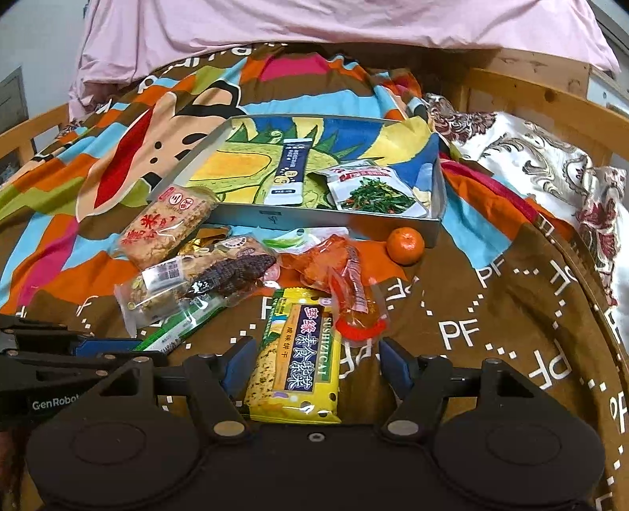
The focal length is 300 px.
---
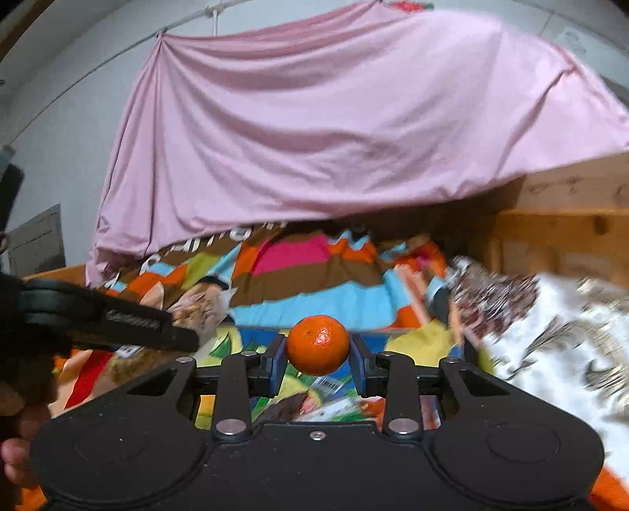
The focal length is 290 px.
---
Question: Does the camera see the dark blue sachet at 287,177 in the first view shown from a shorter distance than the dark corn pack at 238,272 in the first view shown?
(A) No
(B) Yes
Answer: A

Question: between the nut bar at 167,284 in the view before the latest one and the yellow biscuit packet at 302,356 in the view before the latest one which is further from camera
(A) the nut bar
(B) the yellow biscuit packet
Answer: A

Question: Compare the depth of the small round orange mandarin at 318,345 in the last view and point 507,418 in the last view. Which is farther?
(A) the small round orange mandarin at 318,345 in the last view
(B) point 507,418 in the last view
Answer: A

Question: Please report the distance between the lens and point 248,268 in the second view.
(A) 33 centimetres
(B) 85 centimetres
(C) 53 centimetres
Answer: C

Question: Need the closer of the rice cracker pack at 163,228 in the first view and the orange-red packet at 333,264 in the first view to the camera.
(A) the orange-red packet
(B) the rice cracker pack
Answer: A

